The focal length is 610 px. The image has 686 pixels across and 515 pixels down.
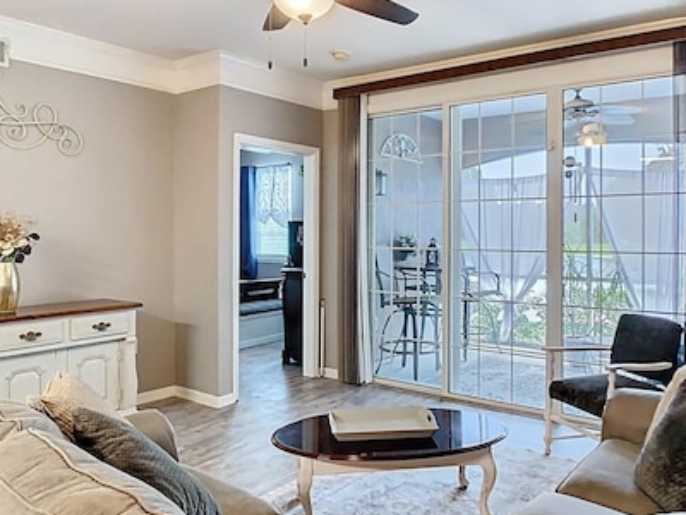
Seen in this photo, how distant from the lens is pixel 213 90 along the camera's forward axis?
4816mm

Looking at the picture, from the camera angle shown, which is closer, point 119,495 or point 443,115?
point 119,495

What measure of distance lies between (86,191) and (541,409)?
375cm

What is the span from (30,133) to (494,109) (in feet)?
11.1

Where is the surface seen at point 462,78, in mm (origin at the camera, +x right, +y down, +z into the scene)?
(948, -1423, 4709)

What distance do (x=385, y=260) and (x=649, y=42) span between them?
271cm

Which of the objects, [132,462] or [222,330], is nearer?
[132,462]

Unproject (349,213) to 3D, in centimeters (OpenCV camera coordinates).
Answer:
(6, -40, 545)

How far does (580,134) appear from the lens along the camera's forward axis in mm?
4254

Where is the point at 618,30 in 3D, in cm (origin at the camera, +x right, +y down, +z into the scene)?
(187, -154, 395)

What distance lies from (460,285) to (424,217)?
2.19ft

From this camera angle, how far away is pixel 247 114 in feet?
16.4

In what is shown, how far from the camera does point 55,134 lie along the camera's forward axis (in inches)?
174

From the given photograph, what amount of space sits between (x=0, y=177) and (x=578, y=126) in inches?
157

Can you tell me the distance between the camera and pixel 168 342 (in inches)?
203

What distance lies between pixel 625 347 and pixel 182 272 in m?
3.41

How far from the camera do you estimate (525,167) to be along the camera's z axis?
453 cm

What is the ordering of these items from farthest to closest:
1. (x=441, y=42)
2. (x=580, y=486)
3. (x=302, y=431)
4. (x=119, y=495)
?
1. (x=441, y=42)
2. (x=302, y=431)
3. (x=580, y=486)
4. (x=119, y=495)

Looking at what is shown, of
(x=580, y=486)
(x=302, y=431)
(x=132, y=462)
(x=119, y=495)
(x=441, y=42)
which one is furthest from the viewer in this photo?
(x=441, y=42)

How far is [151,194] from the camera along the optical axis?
197 inches

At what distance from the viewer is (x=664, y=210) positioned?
3.90 m

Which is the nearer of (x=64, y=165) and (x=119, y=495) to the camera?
(x=119, y=495)

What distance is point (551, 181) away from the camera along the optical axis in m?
4.36
